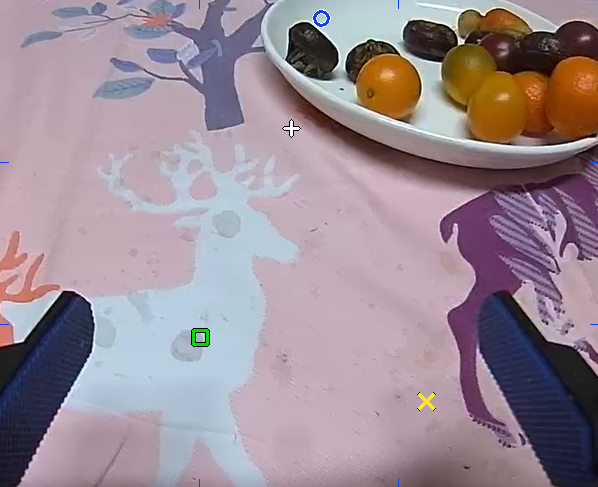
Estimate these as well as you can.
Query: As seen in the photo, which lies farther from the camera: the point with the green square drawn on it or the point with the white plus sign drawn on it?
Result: The point with the white plus sign drawn on it
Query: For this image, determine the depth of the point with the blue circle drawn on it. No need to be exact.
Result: 343 millimetres
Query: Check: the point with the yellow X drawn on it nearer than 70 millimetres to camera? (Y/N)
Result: N
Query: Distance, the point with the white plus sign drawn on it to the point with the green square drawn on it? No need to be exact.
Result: 137 millimetres
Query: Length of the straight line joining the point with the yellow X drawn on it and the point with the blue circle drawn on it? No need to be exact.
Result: 295 millimetres
